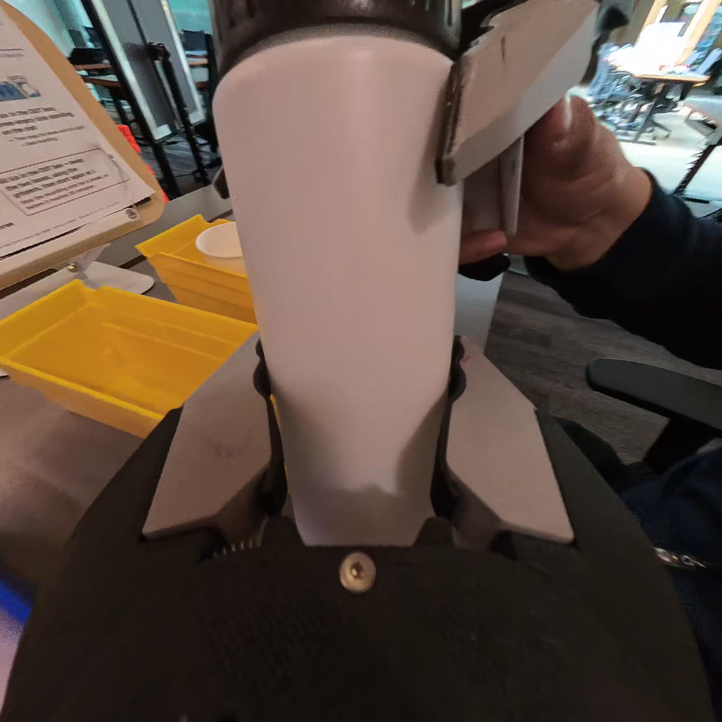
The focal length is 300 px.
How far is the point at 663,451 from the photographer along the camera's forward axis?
0.51 metres

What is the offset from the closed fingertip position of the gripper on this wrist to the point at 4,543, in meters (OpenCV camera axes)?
(-0.280, 0.158, 0.085)

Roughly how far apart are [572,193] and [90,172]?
0.50m

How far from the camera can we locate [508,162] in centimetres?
9.1

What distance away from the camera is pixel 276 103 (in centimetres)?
6.1

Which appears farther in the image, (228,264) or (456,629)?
(228,264)

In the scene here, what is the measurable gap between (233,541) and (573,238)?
23.6 cm

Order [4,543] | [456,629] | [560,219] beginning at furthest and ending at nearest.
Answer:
[4,543]
[560,219]
[456,629]

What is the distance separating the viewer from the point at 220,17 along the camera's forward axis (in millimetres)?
65

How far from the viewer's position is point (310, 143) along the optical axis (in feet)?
0.21

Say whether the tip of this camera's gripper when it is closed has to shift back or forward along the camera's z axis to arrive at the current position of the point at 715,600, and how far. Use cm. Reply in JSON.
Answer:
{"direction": "forward", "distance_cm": 9.6}

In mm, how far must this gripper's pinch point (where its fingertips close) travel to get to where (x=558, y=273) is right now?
177

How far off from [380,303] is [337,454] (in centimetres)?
5.2

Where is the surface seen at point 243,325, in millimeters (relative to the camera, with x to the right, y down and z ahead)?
(-104, -31, 268)

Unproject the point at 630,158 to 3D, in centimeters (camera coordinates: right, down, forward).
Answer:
(355.7, -267.0, 399.3)

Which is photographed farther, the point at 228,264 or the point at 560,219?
the point at 228,264

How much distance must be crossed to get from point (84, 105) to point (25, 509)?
1.485 feet

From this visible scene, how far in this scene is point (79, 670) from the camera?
0.04 meters

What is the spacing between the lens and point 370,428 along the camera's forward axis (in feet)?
0.31

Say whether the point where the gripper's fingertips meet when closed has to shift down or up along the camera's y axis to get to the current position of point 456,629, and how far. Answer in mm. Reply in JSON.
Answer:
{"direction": "down", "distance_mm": 53}

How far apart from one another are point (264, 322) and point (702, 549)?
0.43m

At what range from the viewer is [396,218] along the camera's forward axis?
0.231 ft

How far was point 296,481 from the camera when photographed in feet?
0.38

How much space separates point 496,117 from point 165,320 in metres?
0.32

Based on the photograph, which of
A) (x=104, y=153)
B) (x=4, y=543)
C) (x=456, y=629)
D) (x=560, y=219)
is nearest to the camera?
(x=456, y=629)

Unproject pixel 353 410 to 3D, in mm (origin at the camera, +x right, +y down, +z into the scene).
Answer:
(-2, 15, 92)

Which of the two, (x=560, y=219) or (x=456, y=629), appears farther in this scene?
(x=560, y=219)
